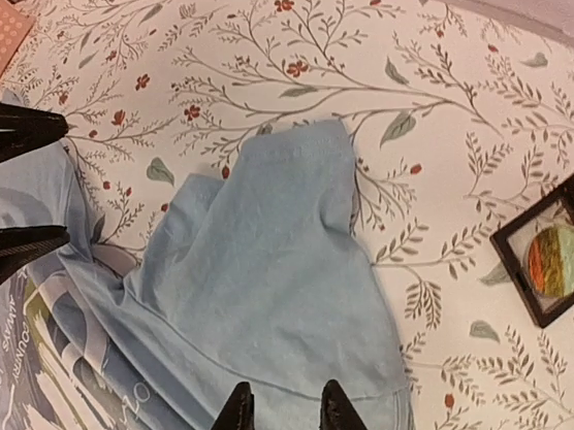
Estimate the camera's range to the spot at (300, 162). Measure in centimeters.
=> Close to 23.5cm.
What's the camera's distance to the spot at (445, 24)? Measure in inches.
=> Roughly 9.2in from the viewpoint.
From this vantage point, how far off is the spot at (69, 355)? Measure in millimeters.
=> It's 236mm away.
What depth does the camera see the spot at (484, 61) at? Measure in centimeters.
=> That's 21.9cm.
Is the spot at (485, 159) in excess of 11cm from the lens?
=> yep
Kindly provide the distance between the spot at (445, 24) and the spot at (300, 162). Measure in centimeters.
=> Around 16.5cm.
